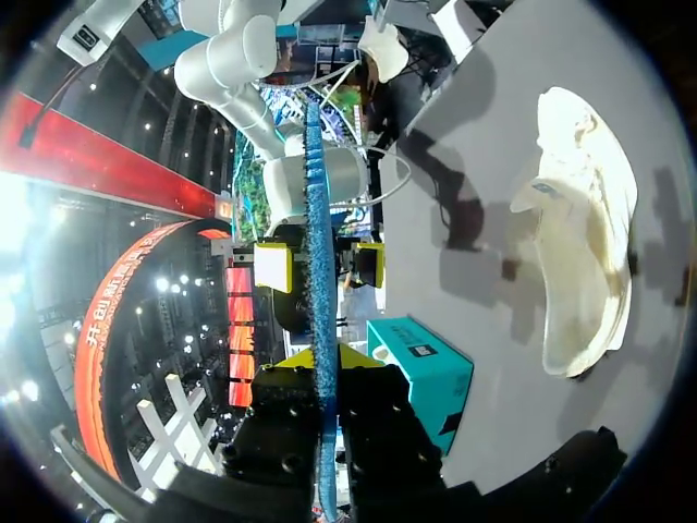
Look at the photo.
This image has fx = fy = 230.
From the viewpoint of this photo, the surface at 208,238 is 576.4 cm away.
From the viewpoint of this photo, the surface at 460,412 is 36.8 cm away.
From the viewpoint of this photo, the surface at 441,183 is 48.2 cm away.
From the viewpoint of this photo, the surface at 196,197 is 481.7 cm away.
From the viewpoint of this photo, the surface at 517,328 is 26.5 cm away.
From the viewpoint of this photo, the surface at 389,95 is 246.9 cm away.
